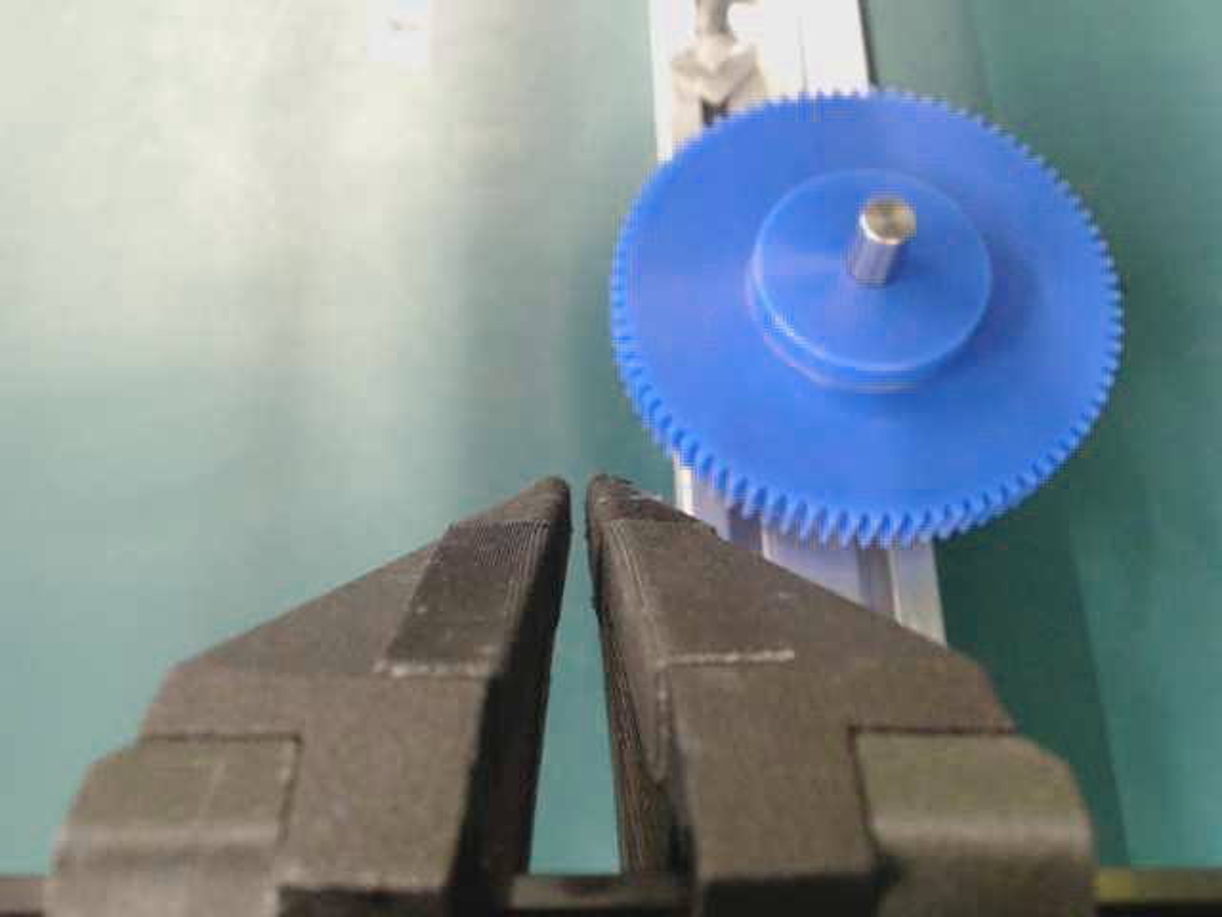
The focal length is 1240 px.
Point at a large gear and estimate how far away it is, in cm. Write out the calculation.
Location: (978, 362)
Opposite edges: (611, 319), (1119, 319)
Size in the image = 1119 - 611 = 508 px
True size ≈ 11.9 cm
Depth = focal length · true size / size in the image = 1240 · 11.9 / 508 = 29.0 cm
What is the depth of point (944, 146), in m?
0.308
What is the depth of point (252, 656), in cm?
8.7
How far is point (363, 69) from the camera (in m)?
0.388
